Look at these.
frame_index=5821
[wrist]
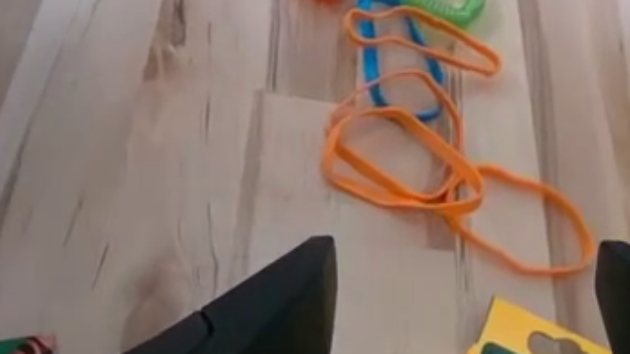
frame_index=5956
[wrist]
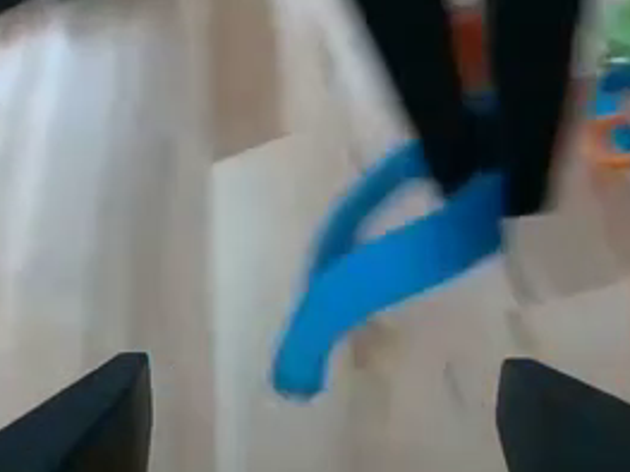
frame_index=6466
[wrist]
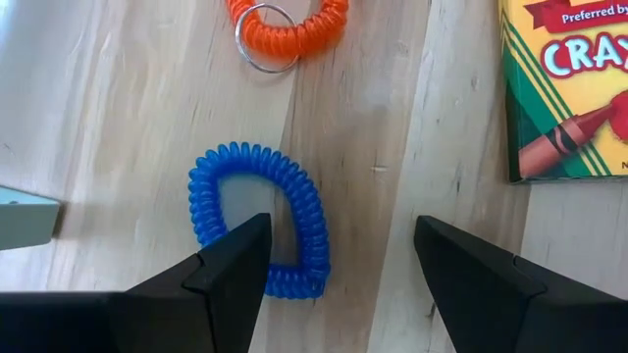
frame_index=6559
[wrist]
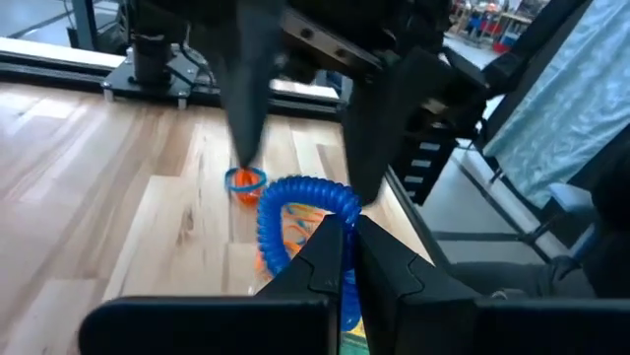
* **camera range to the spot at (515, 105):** 240.6cm
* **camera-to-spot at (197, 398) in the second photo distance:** 23.7cm
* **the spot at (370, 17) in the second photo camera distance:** 6.5cm
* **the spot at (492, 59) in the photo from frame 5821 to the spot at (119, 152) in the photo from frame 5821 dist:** 17.5cm
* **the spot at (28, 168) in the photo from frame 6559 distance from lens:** 34.0cm
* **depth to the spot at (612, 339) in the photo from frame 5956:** 19.8cm
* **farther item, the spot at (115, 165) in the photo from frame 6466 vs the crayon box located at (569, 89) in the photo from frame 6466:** the spot at (115, 165) in the photo from frame 6466
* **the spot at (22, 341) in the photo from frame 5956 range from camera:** 28.6cm
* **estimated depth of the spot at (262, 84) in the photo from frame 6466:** 11.7cm
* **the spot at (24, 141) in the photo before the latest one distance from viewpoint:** 12.5cm
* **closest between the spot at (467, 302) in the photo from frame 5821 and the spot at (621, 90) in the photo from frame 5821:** the spot at (467, 302) in the photo from frame 5821
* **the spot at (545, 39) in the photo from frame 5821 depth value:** 30.0cm
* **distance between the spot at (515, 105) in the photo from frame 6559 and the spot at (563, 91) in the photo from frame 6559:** 35.8cm
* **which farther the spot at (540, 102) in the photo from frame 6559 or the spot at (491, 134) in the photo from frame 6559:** the spot at (491, 134) in the photo from frame 6559
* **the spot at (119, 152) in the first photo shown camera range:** 23.5cm
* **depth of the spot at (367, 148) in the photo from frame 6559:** 13.9cm
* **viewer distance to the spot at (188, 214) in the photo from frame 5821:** 22.8cm
